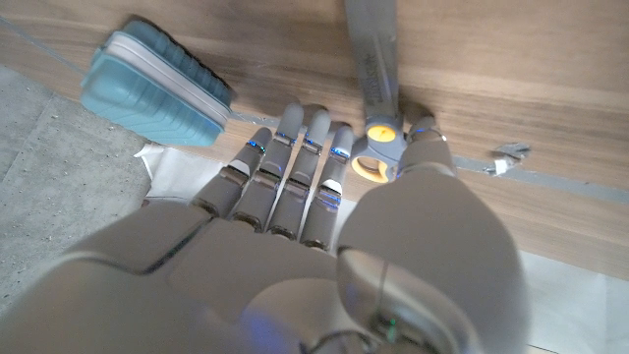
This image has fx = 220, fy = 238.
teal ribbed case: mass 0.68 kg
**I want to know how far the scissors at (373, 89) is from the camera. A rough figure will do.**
Approximately 11cm

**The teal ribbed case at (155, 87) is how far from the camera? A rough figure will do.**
Approximately 13cm

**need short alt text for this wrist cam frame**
Robot hand reaching over a wooden surface

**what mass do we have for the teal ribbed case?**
The teal ribbed case is listed at 0.68 kg.

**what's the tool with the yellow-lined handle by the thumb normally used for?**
It's normally used for cutting things like paper or tape.

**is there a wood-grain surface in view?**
Yes, there is.

